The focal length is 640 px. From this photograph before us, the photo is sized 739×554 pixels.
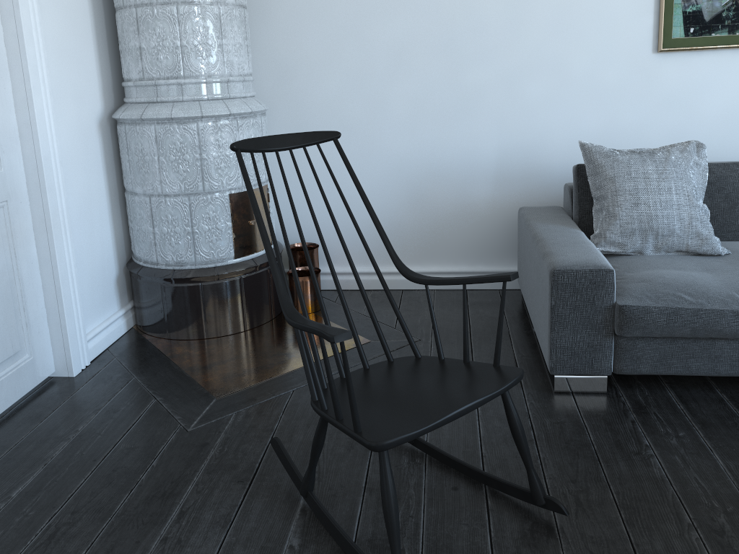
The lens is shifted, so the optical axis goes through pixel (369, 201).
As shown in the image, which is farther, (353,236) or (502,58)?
(353,236)

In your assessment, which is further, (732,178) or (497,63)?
(497,63)

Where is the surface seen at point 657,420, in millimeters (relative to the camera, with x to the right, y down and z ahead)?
(959, 733, 2119)

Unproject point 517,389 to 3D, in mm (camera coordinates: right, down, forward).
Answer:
(550, 703, 2366)

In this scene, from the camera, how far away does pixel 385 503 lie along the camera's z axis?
1411 mm

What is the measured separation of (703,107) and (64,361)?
3.16 m

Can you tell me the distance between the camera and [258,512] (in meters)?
1.76

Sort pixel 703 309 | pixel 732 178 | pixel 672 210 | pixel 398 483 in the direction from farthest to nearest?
pixel 732 178, pixel 672 210, pixel 703 309, pixel 398 483

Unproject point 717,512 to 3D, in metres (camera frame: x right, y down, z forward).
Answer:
(0.92, 0.82, 1.68)

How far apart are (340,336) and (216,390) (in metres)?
1.30

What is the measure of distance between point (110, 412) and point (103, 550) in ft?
2.46

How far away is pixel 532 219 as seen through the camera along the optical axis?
2.91 metres

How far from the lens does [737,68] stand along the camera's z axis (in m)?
3.09

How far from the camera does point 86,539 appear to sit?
1685mm

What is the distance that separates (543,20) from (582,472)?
6.99ft

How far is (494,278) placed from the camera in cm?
171

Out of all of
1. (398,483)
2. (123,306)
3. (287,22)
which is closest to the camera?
(398,483)

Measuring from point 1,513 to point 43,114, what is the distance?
1402mm

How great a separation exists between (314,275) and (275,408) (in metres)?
0.70

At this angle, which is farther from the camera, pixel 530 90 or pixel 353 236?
pixel 353 236

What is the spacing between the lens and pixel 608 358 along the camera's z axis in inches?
89.0

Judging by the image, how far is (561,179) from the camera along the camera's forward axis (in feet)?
10.8

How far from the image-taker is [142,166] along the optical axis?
112 inches
